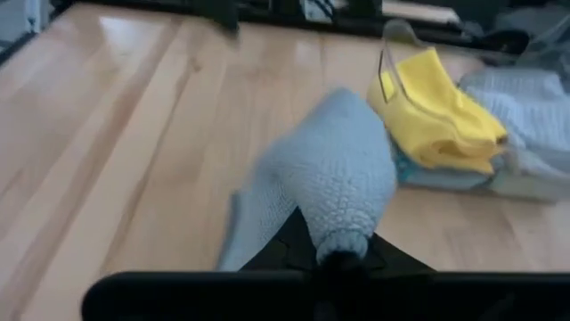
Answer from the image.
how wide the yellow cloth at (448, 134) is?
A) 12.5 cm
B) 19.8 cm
A) 12.5 cm
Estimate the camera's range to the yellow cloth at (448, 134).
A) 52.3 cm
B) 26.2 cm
B) 26.2 cm
